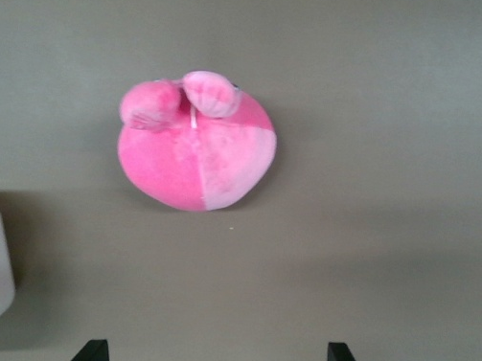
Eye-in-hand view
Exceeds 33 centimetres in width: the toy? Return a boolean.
false
